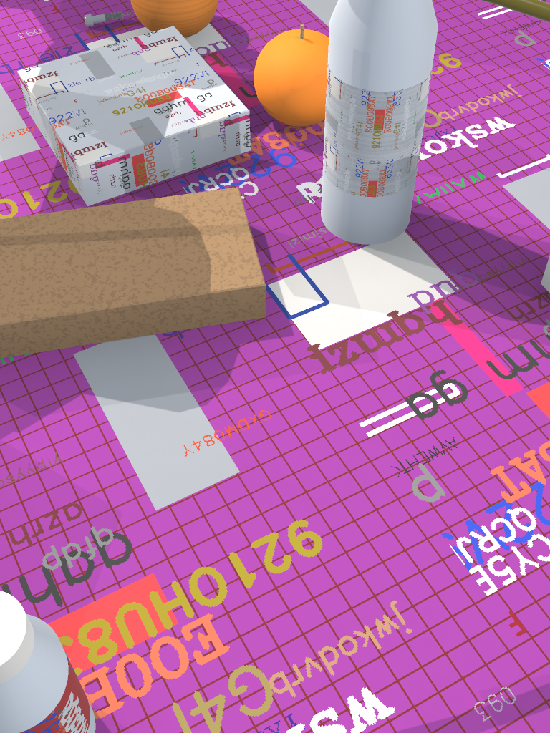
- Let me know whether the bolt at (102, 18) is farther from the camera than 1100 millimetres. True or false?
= false
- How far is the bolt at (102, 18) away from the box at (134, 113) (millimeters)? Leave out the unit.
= 183
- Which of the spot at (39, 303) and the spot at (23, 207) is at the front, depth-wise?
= spot at (39, 303)
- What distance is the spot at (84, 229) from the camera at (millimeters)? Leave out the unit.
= 557
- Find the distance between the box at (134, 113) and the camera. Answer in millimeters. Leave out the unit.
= 622
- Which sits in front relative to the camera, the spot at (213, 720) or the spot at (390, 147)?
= spot at (213, 720)
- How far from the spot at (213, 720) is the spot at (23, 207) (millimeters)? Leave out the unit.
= 370
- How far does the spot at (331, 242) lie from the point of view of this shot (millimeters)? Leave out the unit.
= 591
